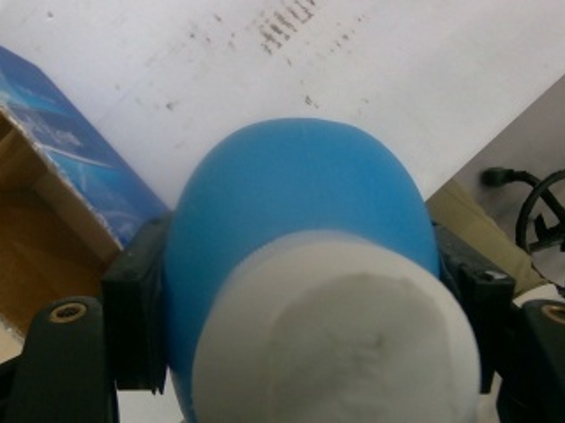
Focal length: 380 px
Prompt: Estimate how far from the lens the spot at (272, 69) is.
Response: 39.8 centimetres

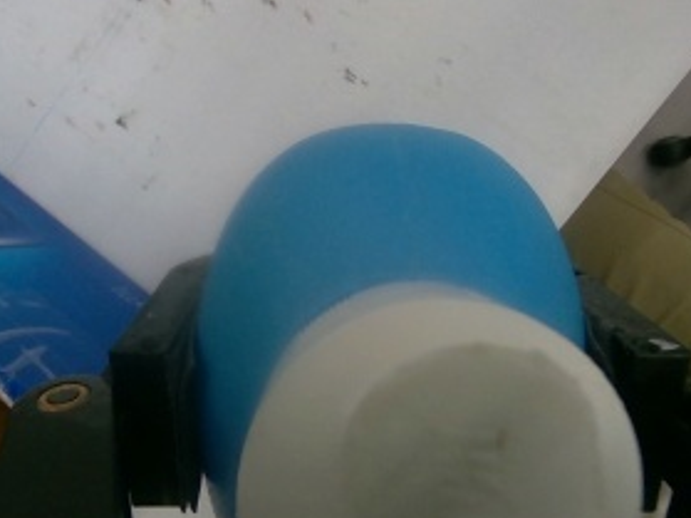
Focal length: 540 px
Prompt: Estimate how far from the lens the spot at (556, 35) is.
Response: 33.4 centimetres

